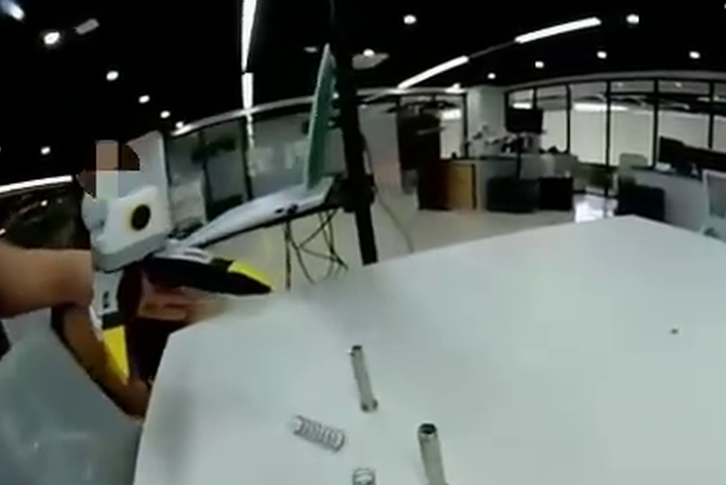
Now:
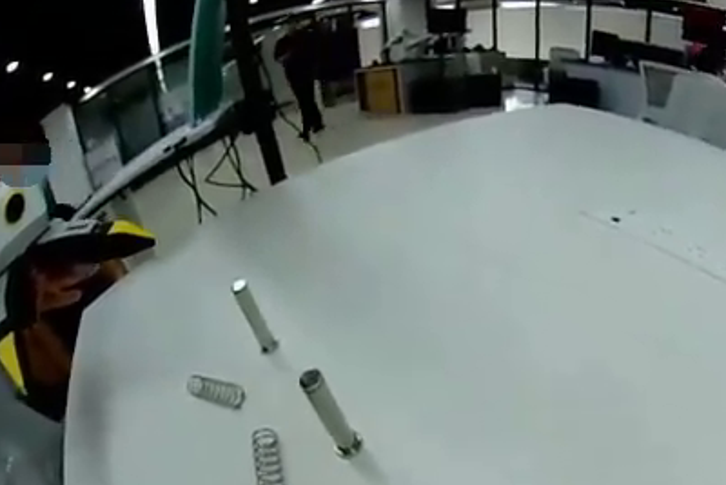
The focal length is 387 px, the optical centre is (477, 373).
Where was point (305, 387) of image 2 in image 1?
[422, 435]
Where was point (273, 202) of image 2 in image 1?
[368, 279]
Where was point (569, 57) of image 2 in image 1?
[637, 164]
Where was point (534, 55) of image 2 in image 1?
[604, 160]
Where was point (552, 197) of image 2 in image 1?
[622, 307]
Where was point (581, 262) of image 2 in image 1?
[645, 367]
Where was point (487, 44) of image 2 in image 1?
[561, 146]
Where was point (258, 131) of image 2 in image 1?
[357, 212]
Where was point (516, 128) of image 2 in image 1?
[590, 238]
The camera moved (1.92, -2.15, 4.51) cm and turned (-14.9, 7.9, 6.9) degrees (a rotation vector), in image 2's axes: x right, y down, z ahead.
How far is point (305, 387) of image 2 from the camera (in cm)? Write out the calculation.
In image 1: (422, 435)
Lens distortion: too large to triangulate
Estimated depth ~ 15.8 cm
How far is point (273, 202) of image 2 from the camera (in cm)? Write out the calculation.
In image 1: (368, 279)
Lens distortion: too large to triangulate
Estimated depth ~ 46.8 cm
